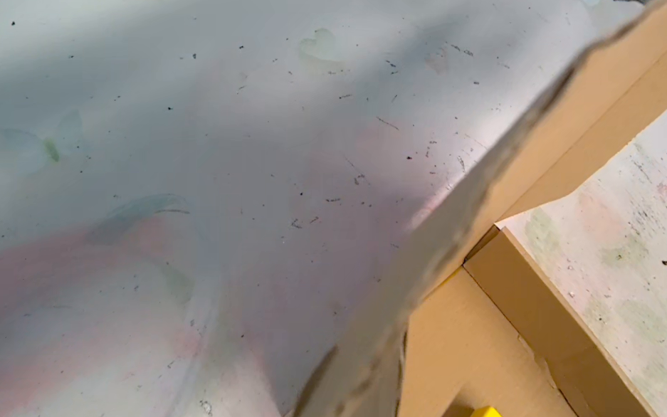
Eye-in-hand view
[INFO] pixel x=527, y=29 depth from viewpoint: 455 mm
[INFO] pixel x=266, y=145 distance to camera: 332 mm
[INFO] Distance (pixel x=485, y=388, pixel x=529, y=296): 58 mm
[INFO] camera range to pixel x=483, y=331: 301 mm
